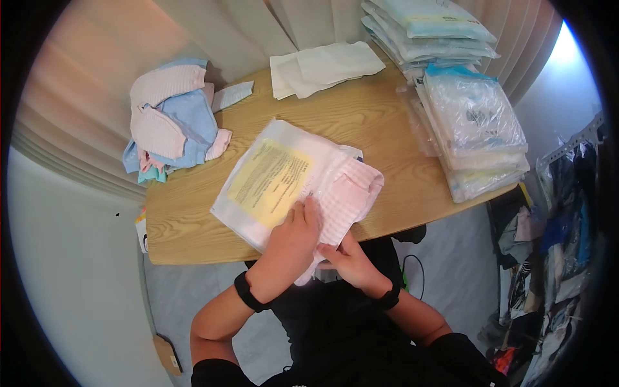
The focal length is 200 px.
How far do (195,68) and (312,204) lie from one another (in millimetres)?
547

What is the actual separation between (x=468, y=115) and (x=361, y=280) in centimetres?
45.9

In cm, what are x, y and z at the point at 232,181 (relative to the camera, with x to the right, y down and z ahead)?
(-18.8, -1.2, 44.0)

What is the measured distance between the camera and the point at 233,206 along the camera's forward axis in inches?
16.57

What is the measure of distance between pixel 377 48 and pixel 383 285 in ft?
2.196

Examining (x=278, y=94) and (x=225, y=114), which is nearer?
(x=278, y=94)

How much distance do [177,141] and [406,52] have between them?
1.989 ft

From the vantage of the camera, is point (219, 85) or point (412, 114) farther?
point (219, 85)

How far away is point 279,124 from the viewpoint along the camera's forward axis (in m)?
0.458

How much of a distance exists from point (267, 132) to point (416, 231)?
1.620 ft

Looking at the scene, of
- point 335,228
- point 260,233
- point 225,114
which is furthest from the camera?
point 225,114

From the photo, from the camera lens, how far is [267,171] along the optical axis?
0.430 metres

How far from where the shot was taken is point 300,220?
12.64 inches

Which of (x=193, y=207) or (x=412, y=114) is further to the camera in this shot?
(x=193, y=207)

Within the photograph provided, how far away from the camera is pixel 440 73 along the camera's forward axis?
36.5 centimetres

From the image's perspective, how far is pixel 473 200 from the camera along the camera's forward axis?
0.338 metres

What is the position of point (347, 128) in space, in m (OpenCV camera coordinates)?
(0.082, -0.136, 0.447)

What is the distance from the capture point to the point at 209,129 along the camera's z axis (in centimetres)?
49.7

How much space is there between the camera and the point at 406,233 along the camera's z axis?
520 mm

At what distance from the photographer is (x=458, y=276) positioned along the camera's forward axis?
81.8 centimetres

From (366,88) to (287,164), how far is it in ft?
0.935

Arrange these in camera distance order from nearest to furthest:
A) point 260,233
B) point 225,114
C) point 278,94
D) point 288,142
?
point 260,233, point 288,142, point 278,94, point 225,114

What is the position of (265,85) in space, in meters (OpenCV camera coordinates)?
(-0.147, -0.317, 0.552)
